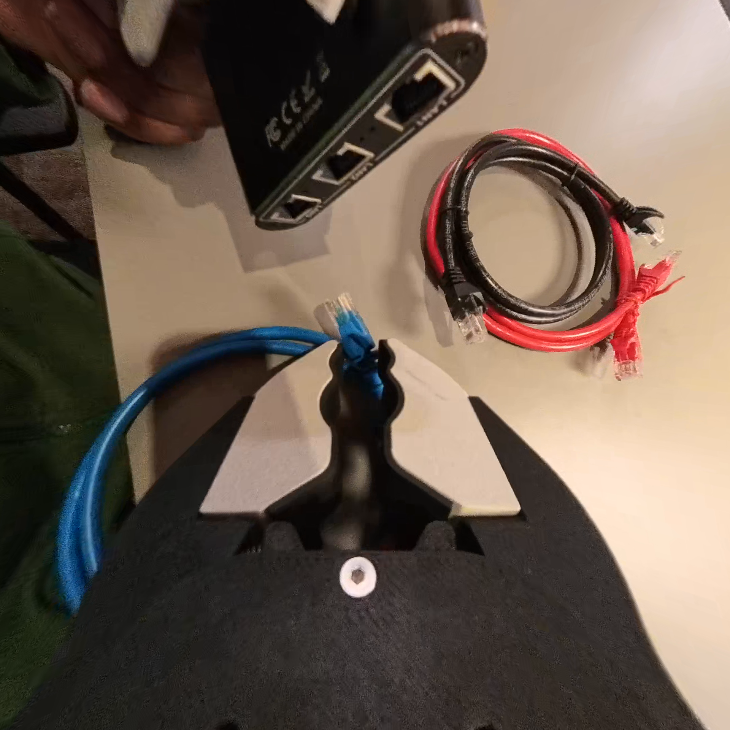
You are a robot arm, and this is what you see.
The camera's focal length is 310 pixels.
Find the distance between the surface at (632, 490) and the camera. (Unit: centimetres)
17.6
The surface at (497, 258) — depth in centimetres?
18.9
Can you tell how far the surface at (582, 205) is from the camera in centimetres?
20.2
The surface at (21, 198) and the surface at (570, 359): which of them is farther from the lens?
surface at (21, 198)
